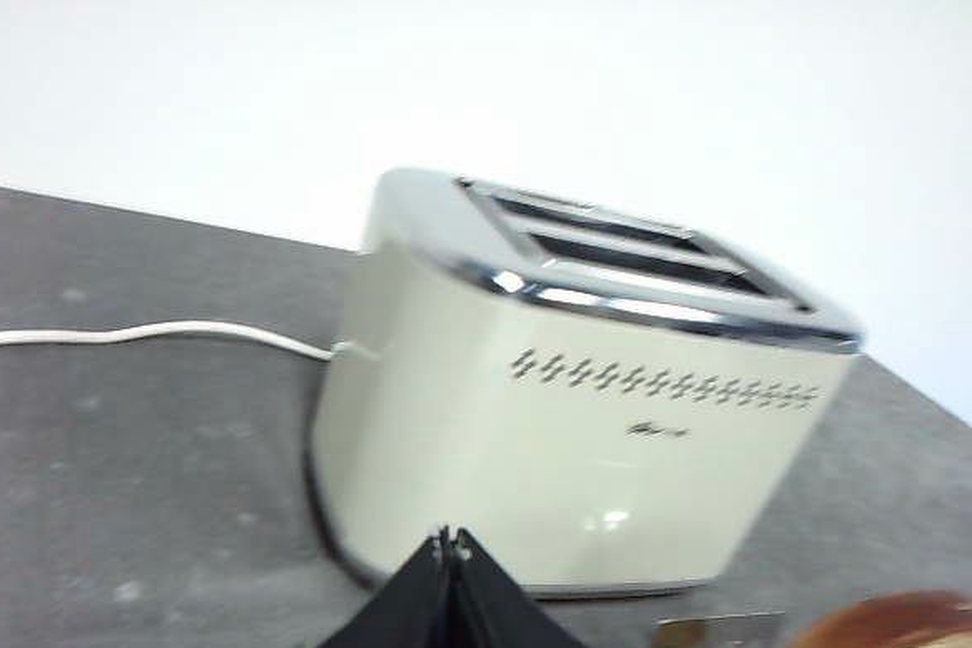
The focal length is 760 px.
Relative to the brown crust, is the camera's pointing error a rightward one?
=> No
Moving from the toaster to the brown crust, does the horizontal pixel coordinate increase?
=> Yes
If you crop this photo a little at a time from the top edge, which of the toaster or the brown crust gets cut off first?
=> The toaster
